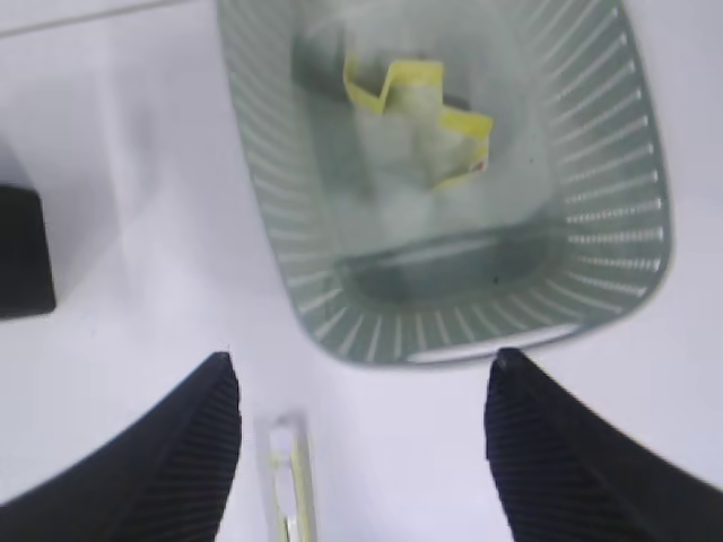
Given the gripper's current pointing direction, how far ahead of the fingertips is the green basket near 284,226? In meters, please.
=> 0.153m
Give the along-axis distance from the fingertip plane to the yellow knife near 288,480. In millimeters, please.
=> 120mm
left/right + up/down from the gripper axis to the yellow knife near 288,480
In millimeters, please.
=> 35mm left, 161mm down
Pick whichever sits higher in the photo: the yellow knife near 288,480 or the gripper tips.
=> The gripper tips
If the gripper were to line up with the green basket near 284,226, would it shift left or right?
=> Left
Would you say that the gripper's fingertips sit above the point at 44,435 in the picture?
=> Yes
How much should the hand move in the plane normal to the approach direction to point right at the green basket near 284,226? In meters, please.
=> 0.033m left, 0.028m down
